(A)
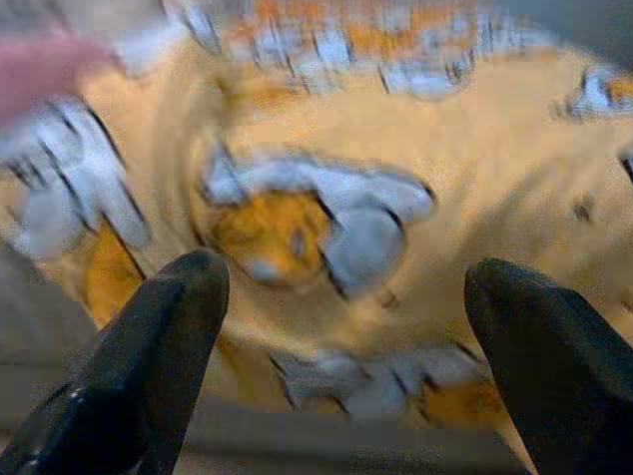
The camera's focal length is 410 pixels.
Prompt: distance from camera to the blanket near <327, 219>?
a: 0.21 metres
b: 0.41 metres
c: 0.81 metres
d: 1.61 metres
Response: b

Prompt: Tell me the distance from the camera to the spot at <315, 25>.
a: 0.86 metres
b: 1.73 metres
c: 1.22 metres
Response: a

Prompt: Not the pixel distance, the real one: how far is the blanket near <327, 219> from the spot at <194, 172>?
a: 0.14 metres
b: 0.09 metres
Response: a

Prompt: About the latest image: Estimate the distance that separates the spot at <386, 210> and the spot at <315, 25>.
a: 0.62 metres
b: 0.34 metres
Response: a

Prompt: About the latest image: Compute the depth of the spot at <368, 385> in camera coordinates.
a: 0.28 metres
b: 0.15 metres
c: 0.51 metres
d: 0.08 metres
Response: c

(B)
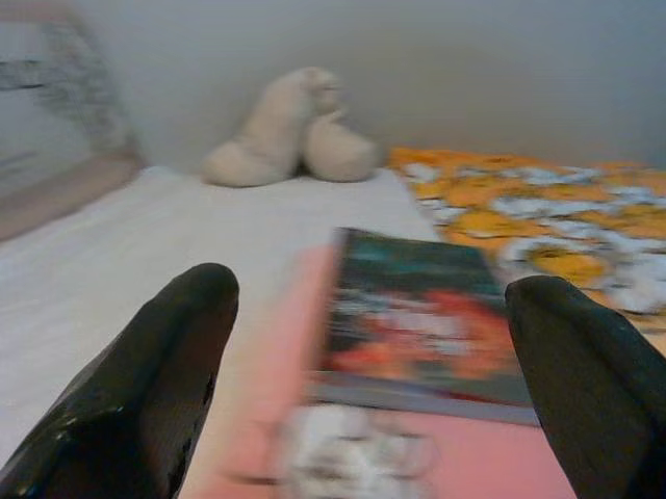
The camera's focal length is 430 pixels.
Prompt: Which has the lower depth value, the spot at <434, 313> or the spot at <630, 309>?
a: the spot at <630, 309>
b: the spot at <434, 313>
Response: b

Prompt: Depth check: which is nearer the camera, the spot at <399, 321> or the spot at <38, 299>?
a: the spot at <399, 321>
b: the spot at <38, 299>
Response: a

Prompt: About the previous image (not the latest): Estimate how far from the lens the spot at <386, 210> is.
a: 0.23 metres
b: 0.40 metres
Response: b

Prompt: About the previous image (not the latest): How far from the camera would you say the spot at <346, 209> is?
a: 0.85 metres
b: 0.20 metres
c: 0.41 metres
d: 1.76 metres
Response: c

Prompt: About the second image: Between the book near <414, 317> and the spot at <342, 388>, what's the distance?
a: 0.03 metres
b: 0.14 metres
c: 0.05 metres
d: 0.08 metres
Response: d

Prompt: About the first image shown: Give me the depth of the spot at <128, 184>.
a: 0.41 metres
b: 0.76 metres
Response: a

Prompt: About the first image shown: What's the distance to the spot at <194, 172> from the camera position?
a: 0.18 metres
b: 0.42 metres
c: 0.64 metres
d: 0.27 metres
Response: b

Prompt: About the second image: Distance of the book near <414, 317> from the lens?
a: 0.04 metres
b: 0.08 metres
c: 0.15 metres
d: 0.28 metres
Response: d

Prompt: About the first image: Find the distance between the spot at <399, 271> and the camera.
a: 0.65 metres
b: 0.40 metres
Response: b

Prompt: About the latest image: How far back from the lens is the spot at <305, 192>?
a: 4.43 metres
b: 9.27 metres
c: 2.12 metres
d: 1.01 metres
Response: d

